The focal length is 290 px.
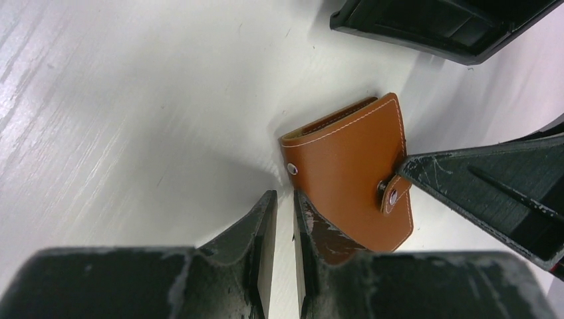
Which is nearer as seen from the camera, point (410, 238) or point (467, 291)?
point (467, 291)

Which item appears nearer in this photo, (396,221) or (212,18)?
(212,18)

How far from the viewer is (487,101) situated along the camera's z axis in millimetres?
255

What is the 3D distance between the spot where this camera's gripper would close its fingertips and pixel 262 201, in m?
0.026

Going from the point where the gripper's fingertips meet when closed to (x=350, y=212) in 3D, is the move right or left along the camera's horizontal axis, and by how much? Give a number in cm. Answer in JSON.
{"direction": "right", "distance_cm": 3.8}

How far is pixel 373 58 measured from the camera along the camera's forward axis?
0.172 m

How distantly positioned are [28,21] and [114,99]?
32 mm

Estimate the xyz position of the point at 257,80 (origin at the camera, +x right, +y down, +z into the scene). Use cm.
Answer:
(-1.4, -3.8, 13.5)

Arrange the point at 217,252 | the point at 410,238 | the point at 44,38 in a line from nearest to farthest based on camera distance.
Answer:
the point at 217,252 → the point at 44,38 → the point at 410,238

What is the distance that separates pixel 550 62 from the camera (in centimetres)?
31.1

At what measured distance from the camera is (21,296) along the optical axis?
3.1 cm

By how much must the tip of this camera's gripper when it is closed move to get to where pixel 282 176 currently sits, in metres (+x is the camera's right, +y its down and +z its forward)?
(0.000, -0.010, 0.004)

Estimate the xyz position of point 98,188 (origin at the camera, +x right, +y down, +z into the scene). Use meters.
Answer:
(-0.072, 0.011, 0.109)

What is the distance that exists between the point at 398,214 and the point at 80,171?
6.90 inches

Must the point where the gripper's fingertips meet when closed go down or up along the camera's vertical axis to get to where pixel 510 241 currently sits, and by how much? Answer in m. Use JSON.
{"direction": "down", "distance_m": 0.021}

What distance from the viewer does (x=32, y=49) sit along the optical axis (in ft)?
0.303

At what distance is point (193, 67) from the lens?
0.119 meters

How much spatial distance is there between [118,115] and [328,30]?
0.357ft

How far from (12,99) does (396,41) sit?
0.155m

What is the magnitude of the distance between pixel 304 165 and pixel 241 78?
0.169ft

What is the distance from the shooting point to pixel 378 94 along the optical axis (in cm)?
18.0

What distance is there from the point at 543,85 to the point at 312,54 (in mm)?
317

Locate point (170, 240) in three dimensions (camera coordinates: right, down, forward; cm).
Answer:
(-5.2, 3.6, 12.8)

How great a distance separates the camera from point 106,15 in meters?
0.101

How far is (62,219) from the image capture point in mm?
105

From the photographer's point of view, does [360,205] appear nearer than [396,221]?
Yes

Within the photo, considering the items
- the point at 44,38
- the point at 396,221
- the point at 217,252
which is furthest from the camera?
the point at 396,221
